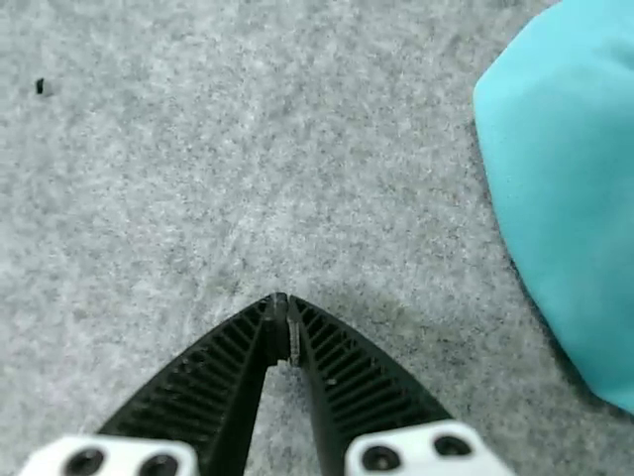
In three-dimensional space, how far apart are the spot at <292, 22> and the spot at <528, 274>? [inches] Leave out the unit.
4.3
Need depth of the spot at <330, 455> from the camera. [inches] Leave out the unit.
3.1
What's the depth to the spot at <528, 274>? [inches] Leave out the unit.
5.2
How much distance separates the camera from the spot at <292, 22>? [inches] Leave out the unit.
5.9
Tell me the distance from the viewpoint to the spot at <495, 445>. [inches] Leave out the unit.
5.1
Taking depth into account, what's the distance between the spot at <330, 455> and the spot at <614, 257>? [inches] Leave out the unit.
3.7
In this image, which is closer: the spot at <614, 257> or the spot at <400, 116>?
spot at <614, 257>
